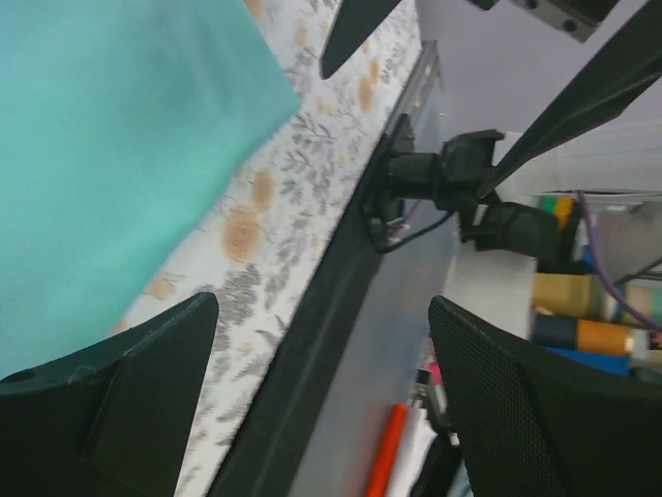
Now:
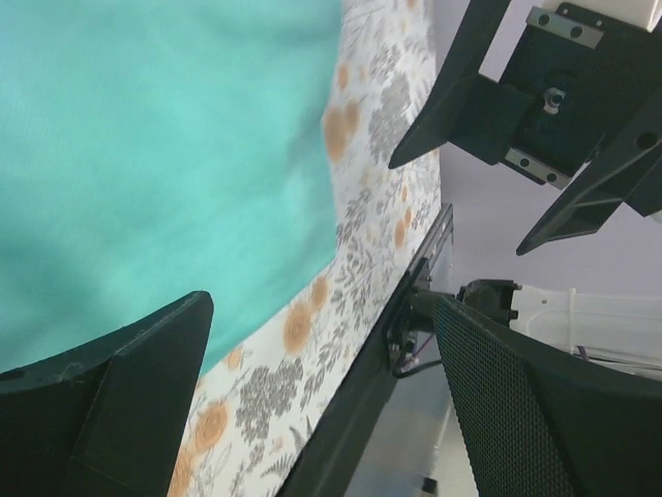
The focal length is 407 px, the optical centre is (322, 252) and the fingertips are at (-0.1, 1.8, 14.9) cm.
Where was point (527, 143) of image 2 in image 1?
out of view
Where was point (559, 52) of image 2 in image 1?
out of view
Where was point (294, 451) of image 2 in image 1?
[267, 350]
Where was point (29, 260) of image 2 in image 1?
out of view
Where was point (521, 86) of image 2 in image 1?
out of view
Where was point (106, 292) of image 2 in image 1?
out of view
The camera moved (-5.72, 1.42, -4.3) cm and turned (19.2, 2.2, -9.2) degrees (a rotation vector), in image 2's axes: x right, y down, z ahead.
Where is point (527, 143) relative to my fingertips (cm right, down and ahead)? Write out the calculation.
Match in image 1: out of view, so can't triangulate
Depth ≈ 26.9 cm
Right of the camera = (x - centre x) · depth / focal length = (527 - 322) · 26.9 / 407 = 13.5 cm
Down from the camera = (y - centre y) · depth / focal length = (143 - 252) · 26.9 / 407 = -7.2 cm
Offset = (right, down, depth) - fingertips = (13.5, -7.2, 26.9) - (-0.1, 1.8, 14.9) = (13.6, -9.0, 12.0) cm
If I closed now, would that point be between the fingertips? no
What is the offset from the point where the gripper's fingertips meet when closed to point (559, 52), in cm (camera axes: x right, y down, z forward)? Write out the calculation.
Match in image 1: out of view, so can't triangulate
Depth ≈ 23.8 cm
Right of the camera ≈ 14.0 cm
Down from the camera ≈ -11.9 cm
Offset = (right, down, depth) - fingertips = (14.0, -11.9, 23.8) - (-0.1, 1.8, 14.9) = (14.1, -13.7, 8.9) cm
If I closed now, would that point be between the fingertips? no
